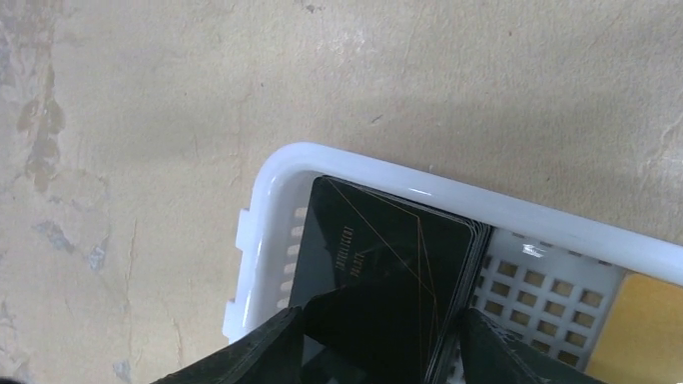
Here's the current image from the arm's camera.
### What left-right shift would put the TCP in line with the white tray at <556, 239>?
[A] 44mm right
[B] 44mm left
[A] 44mm right

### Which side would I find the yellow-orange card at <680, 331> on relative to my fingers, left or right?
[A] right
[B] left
[A] right

